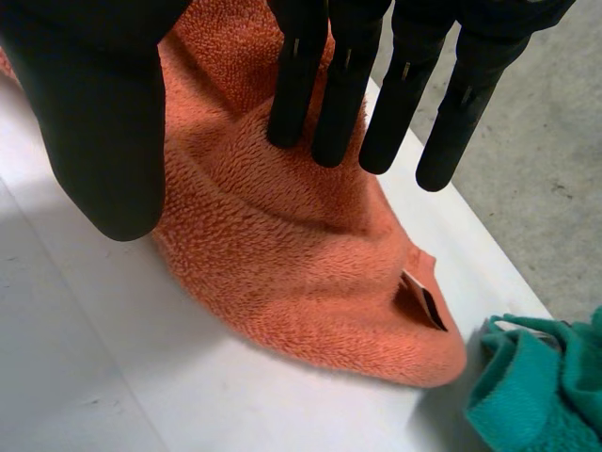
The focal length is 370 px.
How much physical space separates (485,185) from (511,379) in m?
0.447

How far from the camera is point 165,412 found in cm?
10.9

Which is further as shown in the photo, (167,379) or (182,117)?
(182,117)

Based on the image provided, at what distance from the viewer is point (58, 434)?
0.092 meters

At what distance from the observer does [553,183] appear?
0.495 metres

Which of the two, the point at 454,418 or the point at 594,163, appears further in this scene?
the point at 594,163

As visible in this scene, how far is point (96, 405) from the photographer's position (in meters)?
0.099

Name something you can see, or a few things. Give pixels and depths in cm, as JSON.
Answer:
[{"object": "small tag", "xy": [423, 301], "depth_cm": 19.9}]

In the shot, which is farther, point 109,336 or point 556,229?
point 556,229

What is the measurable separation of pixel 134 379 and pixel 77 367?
16 mm

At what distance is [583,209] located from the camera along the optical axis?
0.487 m

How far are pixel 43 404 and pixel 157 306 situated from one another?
0.039 m

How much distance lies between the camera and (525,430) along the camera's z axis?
14.0cm

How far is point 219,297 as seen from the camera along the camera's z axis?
0.129 m

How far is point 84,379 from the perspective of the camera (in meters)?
0.100

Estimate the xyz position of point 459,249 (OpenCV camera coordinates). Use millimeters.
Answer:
(176, 28, 403)

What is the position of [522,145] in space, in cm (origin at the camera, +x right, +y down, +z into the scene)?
(30.7, -10.6, 50.1)
